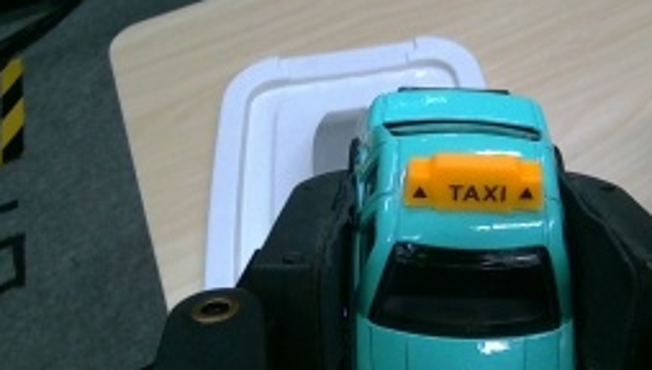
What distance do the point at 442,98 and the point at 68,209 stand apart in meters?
1.175

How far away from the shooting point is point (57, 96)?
1358mm

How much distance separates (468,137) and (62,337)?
105.7 cm

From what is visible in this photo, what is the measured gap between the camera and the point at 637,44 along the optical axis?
0.346 metres

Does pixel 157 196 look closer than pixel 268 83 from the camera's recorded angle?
Yes

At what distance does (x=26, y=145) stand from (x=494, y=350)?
54.09 inches

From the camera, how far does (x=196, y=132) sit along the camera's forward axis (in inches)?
14.53

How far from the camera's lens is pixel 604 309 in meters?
0.077

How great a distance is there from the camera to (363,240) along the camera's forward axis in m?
0.091

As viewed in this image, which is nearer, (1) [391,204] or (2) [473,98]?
(1) [391,204]

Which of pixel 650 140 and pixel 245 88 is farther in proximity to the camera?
pixel 245 88

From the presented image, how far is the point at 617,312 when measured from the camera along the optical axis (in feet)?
0.238

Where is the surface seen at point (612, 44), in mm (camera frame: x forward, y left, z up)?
(350, -192, 94)

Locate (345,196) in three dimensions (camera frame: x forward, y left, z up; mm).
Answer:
(98, -4, -2)

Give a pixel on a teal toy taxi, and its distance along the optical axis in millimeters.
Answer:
[460,268], 85 millimeters

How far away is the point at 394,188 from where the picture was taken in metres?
0.091

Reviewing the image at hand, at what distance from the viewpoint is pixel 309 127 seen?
1.148 ft
